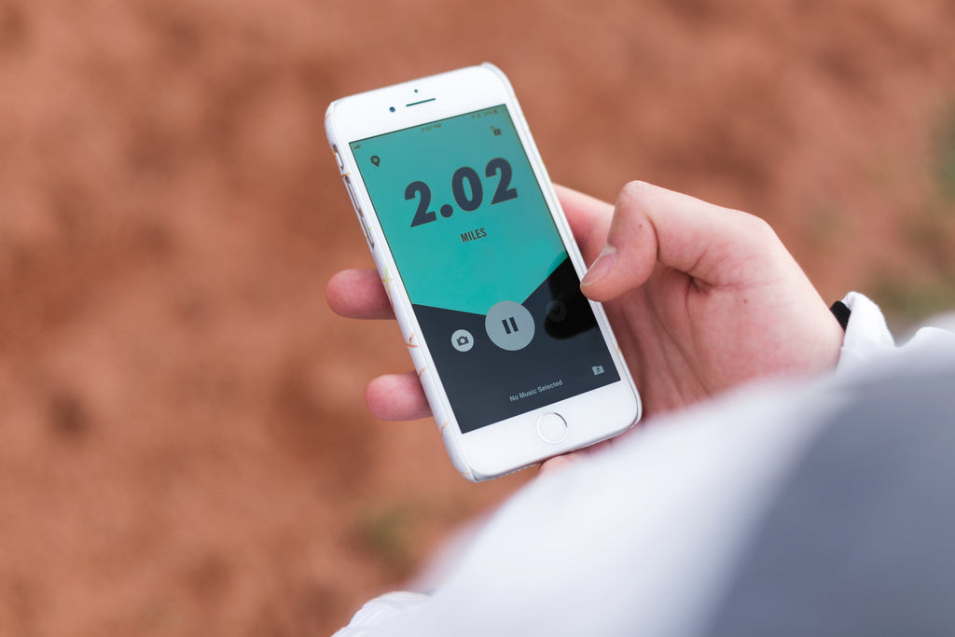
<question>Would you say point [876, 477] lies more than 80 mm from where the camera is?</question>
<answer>yes</answer>
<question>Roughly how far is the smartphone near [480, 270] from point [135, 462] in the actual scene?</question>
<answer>209 mm</answer>
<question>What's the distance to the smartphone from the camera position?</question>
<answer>328 mm</answer>
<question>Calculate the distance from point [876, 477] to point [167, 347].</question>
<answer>354 mm</answer>
